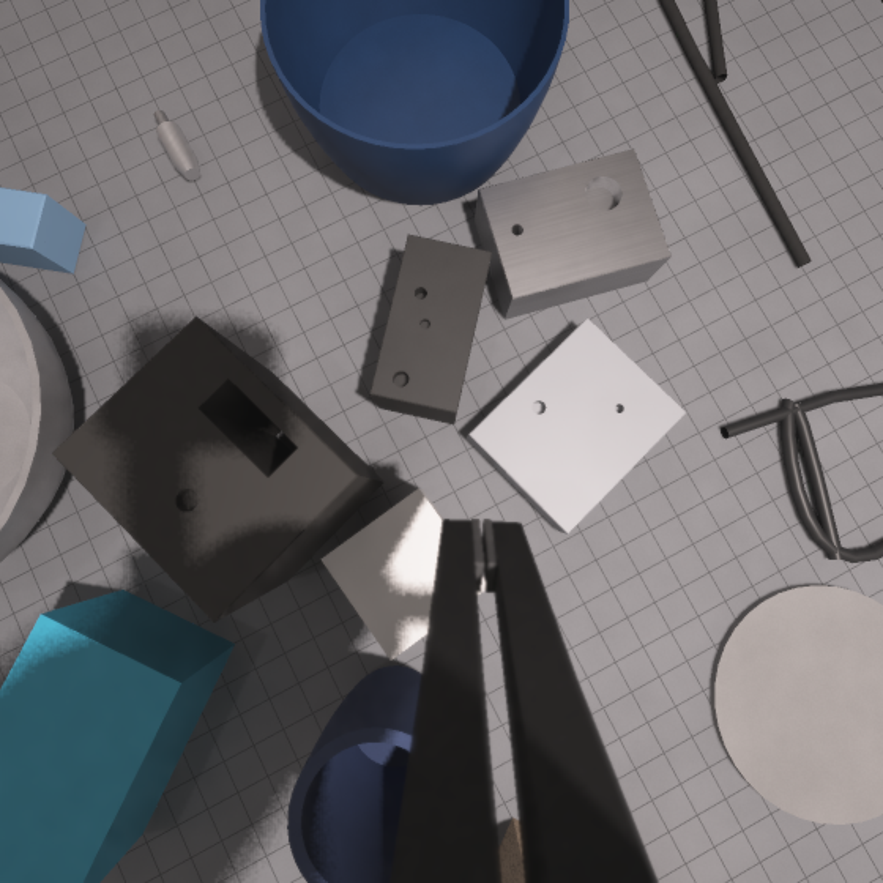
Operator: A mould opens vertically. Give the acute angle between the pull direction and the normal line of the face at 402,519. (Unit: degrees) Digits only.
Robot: 0
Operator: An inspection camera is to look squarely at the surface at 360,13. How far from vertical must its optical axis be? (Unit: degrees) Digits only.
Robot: 73
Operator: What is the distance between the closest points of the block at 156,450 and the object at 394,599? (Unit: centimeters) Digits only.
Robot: 0.8
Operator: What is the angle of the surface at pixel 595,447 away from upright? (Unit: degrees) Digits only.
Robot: 90
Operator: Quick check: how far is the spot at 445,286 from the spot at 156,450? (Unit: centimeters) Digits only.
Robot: 12.6
